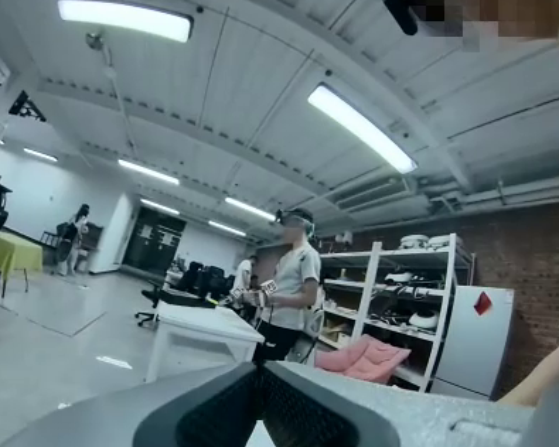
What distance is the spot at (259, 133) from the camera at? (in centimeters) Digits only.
301.7

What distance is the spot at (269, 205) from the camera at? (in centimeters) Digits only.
544.6

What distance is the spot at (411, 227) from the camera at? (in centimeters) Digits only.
328.3

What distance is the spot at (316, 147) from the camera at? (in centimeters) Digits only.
300.0

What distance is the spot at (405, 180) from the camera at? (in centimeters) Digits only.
261.7

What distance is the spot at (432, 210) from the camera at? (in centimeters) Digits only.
285.4

